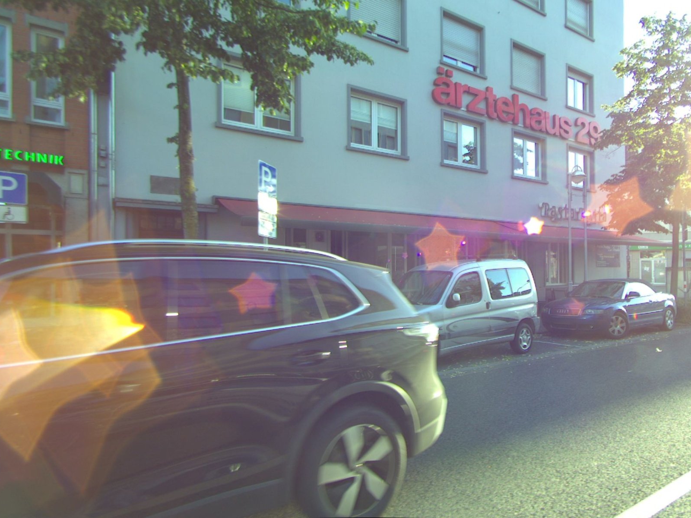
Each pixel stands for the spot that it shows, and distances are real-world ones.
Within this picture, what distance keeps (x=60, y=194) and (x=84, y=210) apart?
44cm

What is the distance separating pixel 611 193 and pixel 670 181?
1.75 metres

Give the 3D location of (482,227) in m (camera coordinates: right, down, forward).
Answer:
(3.71, -0.81, 11.30)

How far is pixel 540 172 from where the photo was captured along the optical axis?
51.6 ft

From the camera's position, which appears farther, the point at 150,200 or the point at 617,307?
the point at 617,307

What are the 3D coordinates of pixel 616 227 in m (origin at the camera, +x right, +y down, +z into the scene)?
(9.66, -1.08, 14.58)

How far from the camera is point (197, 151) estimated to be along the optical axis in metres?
9.43

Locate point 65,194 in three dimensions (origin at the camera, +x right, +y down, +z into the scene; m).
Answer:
(-5.13, -1.15, 8.15)

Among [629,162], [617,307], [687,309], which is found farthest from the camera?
[629,162]

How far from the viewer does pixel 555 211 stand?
52.5ft

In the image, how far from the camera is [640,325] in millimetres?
11073

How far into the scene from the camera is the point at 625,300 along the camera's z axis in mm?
9858

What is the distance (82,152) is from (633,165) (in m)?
16.0

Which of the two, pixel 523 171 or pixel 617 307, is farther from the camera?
pixel 523 171

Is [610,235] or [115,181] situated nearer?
[115,181]

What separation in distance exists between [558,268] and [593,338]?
867 centimetres

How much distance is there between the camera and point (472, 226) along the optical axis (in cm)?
1124

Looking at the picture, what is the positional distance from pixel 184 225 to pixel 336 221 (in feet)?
11.7

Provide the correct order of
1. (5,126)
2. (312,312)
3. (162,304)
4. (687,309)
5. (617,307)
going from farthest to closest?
(687,309) → (617,307) → (5,126) → (312,312) → (162,304)

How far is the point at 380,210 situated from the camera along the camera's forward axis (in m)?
11.3

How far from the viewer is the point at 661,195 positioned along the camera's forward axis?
14823 mm

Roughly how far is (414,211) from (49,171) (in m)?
8.47

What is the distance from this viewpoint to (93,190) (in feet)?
27.7
